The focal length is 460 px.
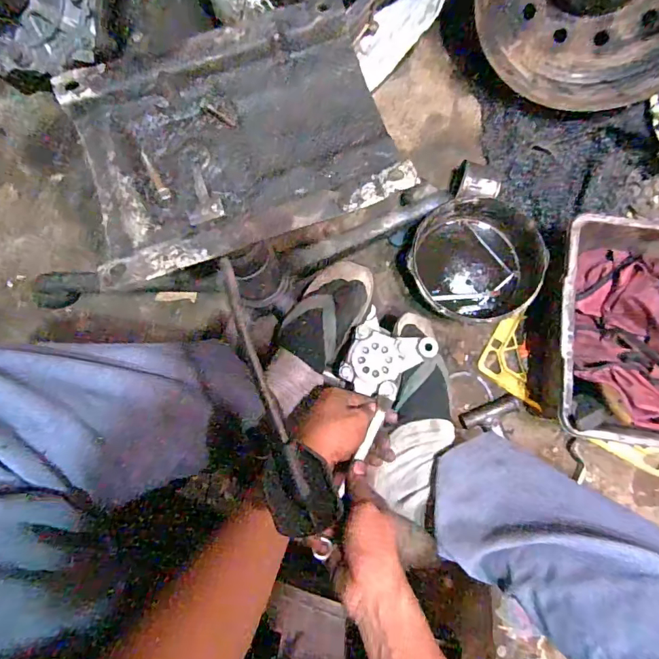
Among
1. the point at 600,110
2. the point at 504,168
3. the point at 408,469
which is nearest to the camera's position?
the point at 408,469

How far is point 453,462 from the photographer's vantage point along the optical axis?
51.3 cm

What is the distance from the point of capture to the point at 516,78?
0.693 meters

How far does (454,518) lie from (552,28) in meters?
0.752

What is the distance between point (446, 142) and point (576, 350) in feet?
1.292

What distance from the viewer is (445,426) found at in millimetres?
554

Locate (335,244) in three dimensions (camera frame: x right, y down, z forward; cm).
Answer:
(0.9, -12.7, 67.0)

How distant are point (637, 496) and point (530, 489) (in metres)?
0.354

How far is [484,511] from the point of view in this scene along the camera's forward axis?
472mm

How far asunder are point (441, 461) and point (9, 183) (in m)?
0.843

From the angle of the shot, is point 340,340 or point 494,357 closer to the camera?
point 340,340

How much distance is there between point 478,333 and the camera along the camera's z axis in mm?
721

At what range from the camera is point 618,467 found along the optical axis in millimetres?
699

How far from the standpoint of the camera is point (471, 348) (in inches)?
28.27

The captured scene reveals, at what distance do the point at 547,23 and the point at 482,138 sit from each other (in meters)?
0.197

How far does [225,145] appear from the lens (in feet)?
1.148

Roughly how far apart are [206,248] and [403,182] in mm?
144

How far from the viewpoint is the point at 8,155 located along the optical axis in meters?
0.820

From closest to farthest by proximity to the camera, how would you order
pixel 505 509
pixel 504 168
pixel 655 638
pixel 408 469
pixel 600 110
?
pixel 655 638 → pixel 505 509 → pixel 408 469 → pixel 600 110 → pixel 504 168

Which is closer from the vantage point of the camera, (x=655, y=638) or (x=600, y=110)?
(x=655, y=638)

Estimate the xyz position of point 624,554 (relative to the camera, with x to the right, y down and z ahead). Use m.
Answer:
(0.250, 0.190, 0.390)

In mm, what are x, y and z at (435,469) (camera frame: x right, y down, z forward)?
(119, 154, 513)

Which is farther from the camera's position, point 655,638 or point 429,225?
point 429,225
